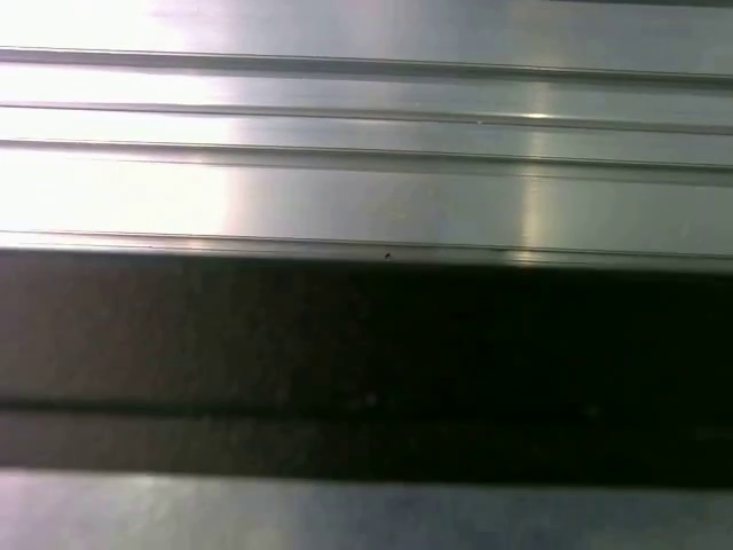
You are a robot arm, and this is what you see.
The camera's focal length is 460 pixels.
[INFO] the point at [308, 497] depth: 17.6 centimetres.
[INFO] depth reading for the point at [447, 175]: 19.8 centimetres.
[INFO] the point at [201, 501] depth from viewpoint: 17.6 centimetres.
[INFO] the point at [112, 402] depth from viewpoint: 18.1 centimetres.
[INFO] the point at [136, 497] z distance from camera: 17.7 centimetres.
